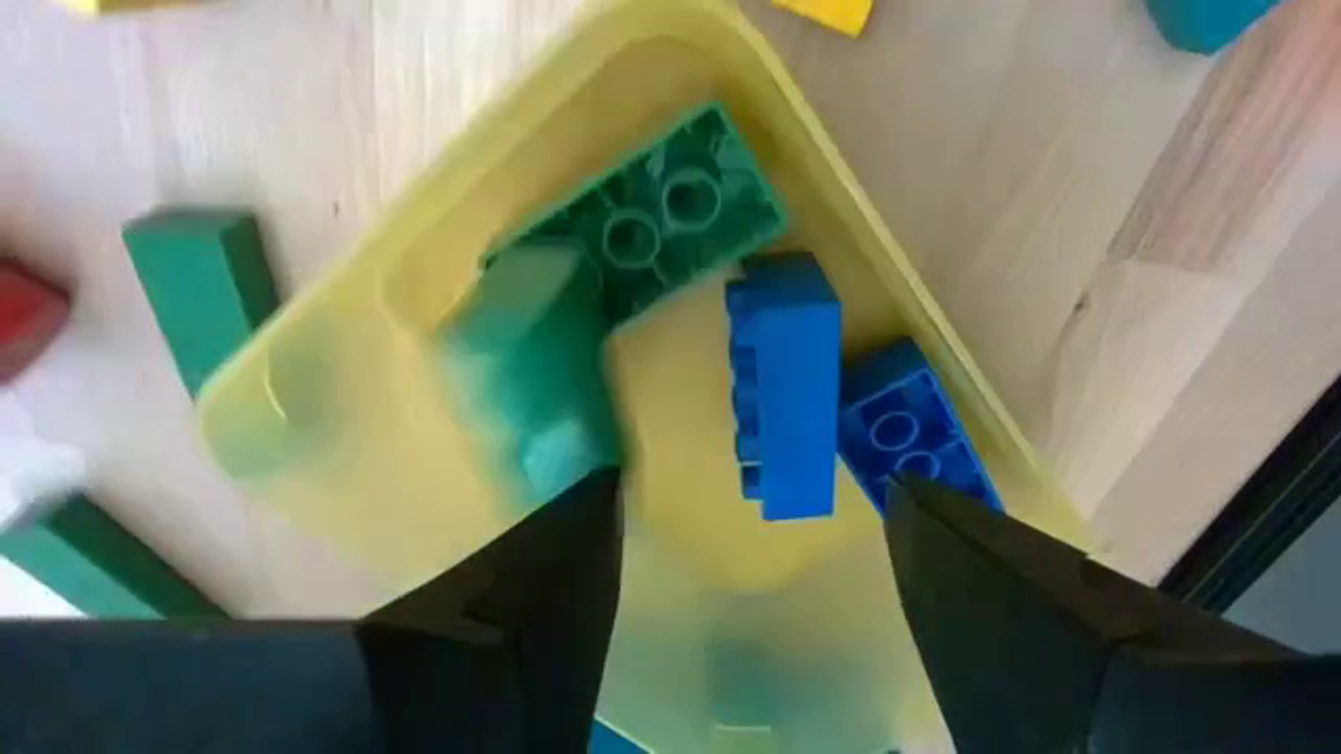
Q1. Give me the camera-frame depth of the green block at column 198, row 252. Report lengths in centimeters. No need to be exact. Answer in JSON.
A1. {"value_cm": 16}

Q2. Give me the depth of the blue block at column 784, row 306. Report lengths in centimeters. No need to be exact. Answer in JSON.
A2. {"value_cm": 14}

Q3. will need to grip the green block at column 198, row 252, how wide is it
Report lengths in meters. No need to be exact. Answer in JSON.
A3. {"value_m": 0.03}

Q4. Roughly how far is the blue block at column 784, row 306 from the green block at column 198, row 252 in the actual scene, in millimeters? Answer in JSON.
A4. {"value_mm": 138}

